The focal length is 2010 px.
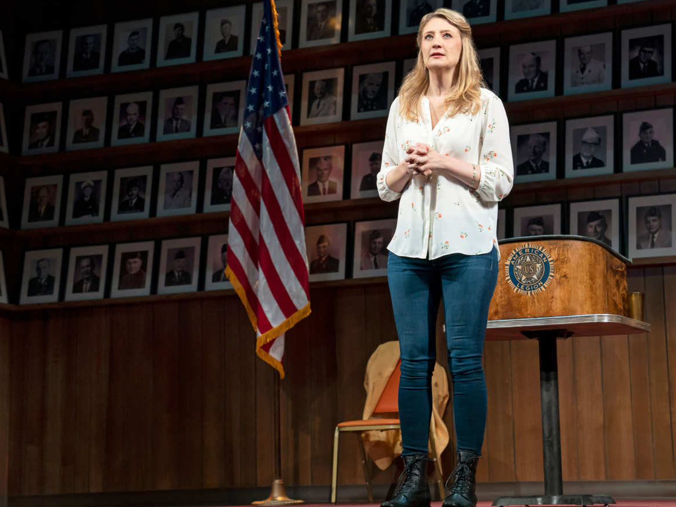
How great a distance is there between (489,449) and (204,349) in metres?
2.10

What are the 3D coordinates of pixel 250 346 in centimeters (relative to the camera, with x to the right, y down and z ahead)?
(-51, 54, 1171)

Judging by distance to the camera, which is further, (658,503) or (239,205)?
(239,205)

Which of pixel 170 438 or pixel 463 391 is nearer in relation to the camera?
pixel 463 391

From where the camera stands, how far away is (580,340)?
10.5 m

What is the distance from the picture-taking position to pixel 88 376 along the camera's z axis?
1226 cm

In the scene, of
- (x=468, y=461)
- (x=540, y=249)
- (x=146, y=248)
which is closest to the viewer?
(x=468, y=461)

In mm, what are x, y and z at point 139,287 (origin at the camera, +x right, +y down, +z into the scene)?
(-1195, 204, 12122)

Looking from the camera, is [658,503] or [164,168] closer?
[658,503]

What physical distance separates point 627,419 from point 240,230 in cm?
230

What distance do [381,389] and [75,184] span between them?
9.85ft

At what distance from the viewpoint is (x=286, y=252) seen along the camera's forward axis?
10.6m

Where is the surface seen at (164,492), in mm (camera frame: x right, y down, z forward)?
(-1017, 1397, 11758)

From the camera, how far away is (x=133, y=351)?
478 inches

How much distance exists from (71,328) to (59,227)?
63 cm

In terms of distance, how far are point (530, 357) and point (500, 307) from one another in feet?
11.5

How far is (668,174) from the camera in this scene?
1009 centimetres

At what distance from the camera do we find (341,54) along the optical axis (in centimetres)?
1178

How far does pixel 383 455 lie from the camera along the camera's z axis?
34.8ft

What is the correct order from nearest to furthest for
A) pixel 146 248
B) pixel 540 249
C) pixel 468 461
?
1. pixel 468 461
2. pixel 540 249
3. pixel 146 248

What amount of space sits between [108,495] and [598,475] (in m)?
3.25

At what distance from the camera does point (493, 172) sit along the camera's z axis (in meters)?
5.06

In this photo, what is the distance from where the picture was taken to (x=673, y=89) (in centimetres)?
1024
